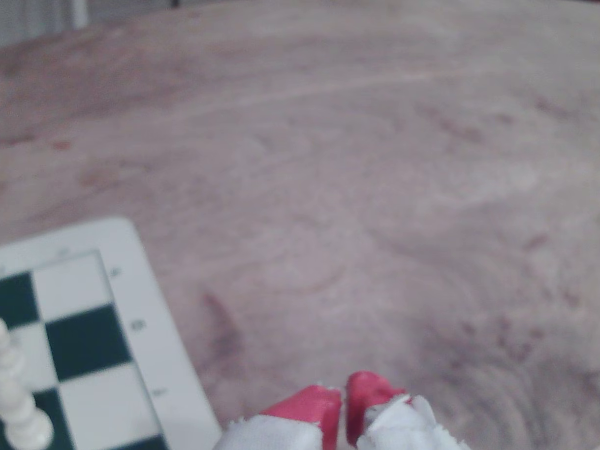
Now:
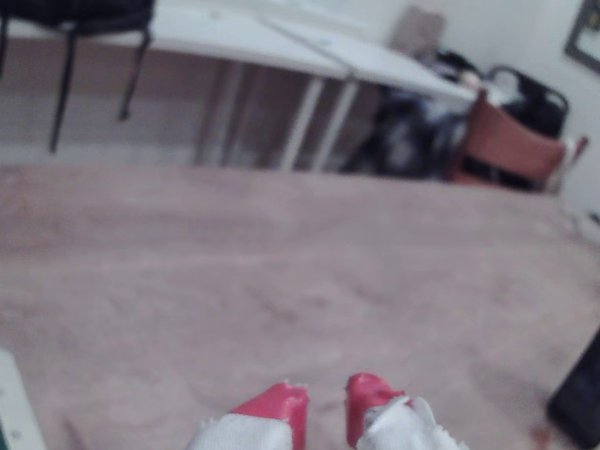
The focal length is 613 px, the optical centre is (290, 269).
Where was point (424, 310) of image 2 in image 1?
out of view
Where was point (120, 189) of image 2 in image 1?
[251, 21]
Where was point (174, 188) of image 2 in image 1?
[315, 13]
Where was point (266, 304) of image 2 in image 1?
[444, 124]
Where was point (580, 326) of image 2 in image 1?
out of view
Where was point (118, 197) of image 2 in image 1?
[250, 28]
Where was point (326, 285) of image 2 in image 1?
[507, 101]
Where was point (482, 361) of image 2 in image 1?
out of view
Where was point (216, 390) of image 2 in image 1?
[400, 230]
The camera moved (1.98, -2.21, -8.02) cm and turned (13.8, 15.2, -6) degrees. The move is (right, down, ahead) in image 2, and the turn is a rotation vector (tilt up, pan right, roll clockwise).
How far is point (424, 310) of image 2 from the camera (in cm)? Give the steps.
Same point in image 1: out of view, so can't triangulate
Estimated depth ≈ 55.0 cm
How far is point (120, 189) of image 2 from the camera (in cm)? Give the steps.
Same point in image 1: (251, 21)
Lens distortion: too large to triangulate
Estimated depth ≈ 54.3 cm
